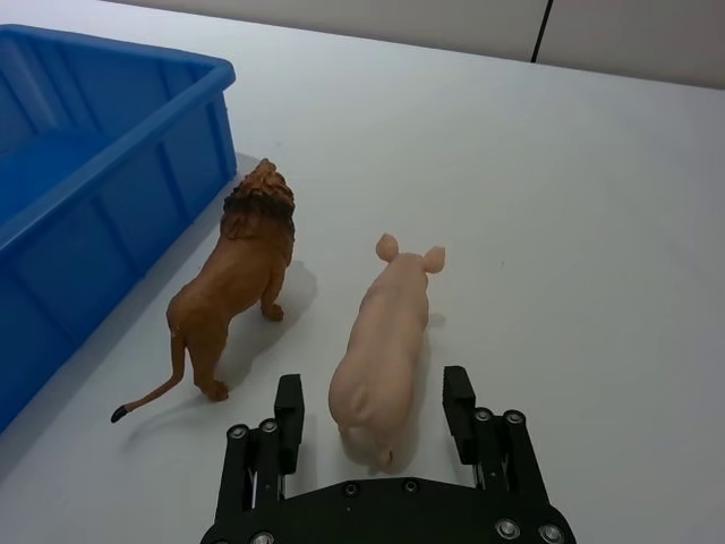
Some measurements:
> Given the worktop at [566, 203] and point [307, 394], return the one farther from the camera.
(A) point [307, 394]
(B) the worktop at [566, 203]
(B) the worktop at [566, 203]
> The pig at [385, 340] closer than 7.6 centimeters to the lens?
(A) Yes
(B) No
(B) No
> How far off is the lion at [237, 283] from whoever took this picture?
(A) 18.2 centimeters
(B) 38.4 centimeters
(A) 18.2 centimeters
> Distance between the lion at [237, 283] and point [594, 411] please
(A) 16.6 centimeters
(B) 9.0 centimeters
(A) 16.6 centimeters
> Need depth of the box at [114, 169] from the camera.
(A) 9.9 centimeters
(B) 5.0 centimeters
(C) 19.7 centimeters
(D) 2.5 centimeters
(C) 19.7 centimeters
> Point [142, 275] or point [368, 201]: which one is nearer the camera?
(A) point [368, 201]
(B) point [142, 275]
(B) point [142, 275]
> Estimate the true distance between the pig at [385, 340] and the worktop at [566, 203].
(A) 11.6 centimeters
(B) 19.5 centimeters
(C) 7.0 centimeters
(B) 19.5 centimeters
